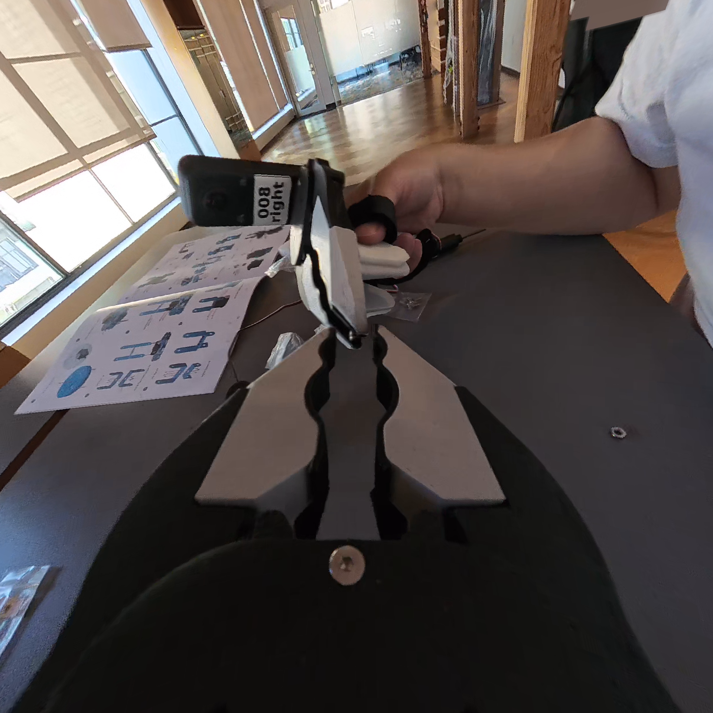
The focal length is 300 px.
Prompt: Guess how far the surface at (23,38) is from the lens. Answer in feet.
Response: Estimated at 9.5 ft.

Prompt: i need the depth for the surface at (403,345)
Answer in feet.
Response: 0.4 ft from the camera.

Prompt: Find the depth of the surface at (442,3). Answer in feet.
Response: The surface at (442,3) sits about 15.5 ft away.

